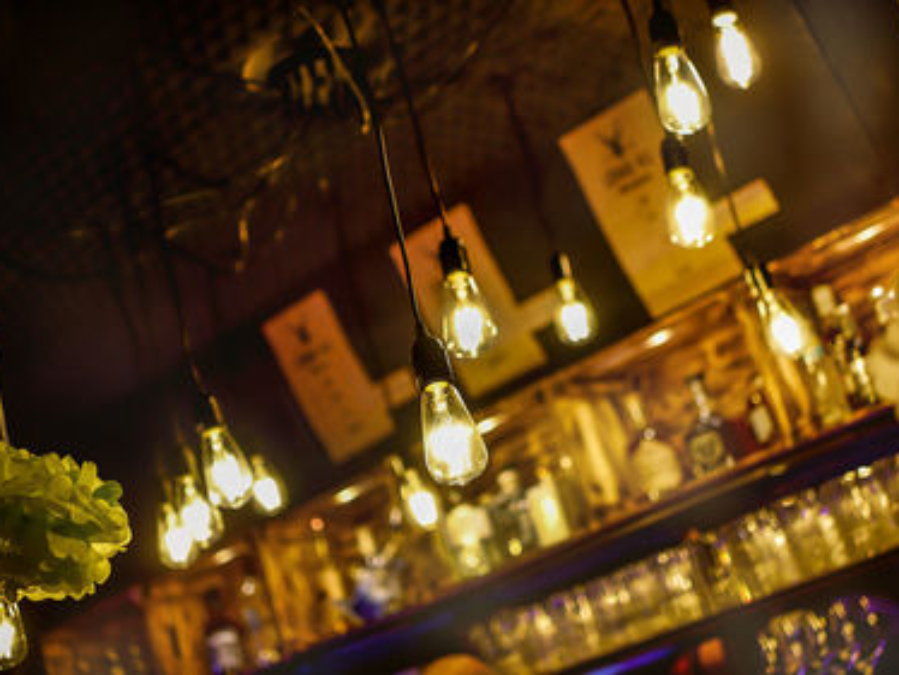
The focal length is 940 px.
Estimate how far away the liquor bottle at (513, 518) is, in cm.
410.5
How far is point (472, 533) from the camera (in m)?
4.121
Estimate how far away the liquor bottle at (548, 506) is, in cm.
399.2
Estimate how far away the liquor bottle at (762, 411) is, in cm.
362.9
